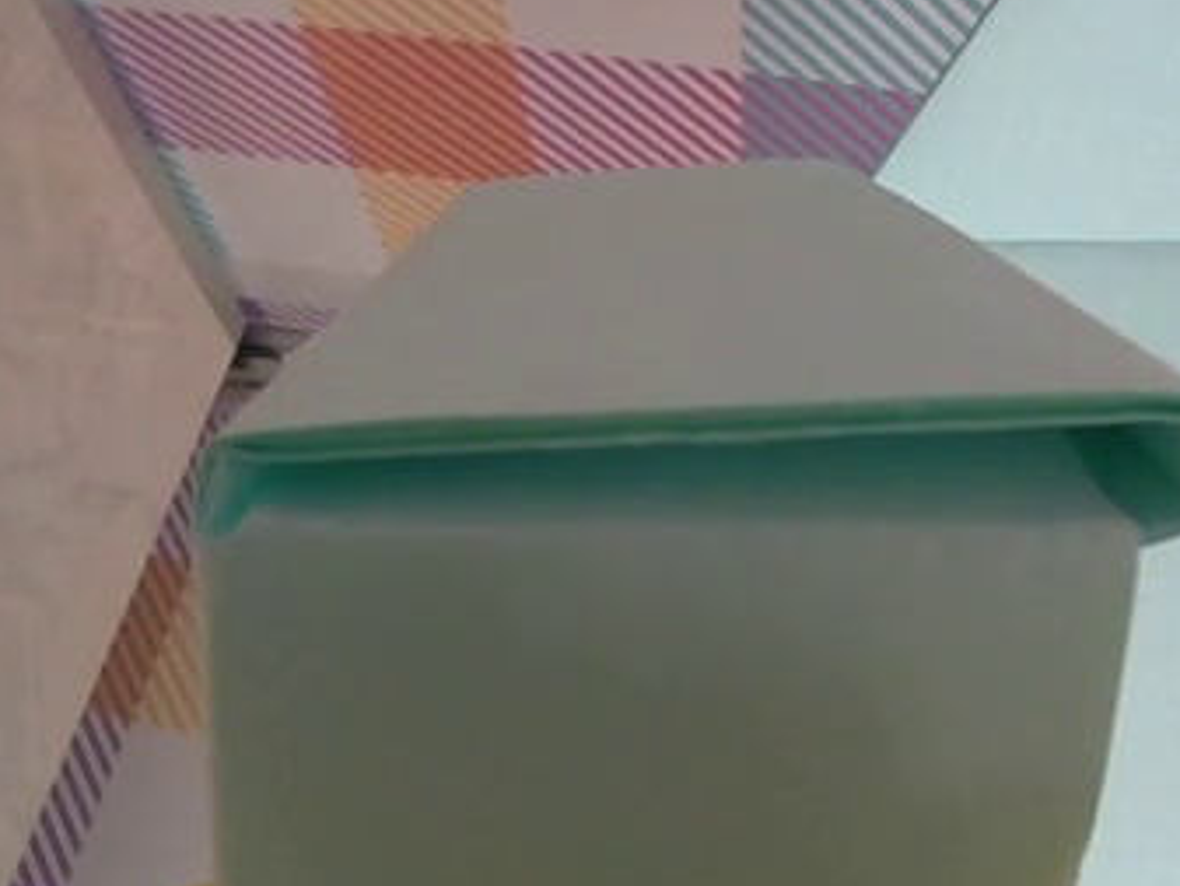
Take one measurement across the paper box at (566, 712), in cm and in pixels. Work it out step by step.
Real span ≈ 3.9 cm
Edges: (215, 712), (1111, 712)
Apparent span = 1111 - 215 = 896 px
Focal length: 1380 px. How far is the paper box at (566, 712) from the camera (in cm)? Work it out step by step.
Depth = focal length · real span / apparent span = 1380 · 3.9 / 896 = 6.0 cm
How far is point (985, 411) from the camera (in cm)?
6.0
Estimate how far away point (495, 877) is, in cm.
6.2
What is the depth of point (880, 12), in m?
0.470
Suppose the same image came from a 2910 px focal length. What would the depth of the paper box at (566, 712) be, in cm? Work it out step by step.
Depth = focal length · real span / apparent span = 2910 · 3.9 / 896 = 12.7 cm
